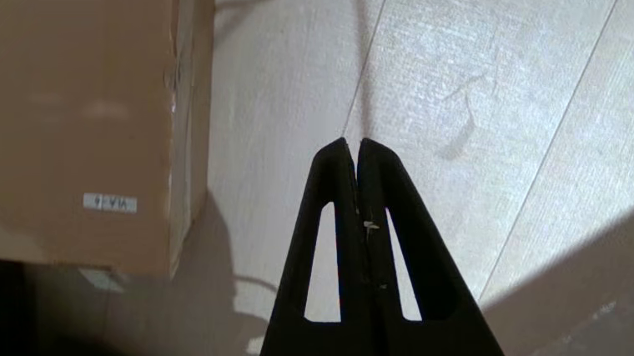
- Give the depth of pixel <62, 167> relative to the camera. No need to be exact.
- About 39 cm from the camera.
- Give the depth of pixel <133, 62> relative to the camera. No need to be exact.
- About 36 cm from the camera.
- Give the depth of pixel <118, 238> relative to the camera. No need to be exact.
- About 40 cm from the camera.
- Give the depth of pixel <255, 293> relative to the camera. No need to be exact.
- About 60 cm from the camera.
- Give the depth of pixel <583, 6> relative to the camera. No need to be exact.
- About 47 cm from the camera.
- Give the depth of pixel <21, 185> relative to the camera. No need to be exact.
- About 39 cm from the camera.
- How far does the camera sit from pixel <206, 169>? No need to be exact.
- About 54 cm from the camera.
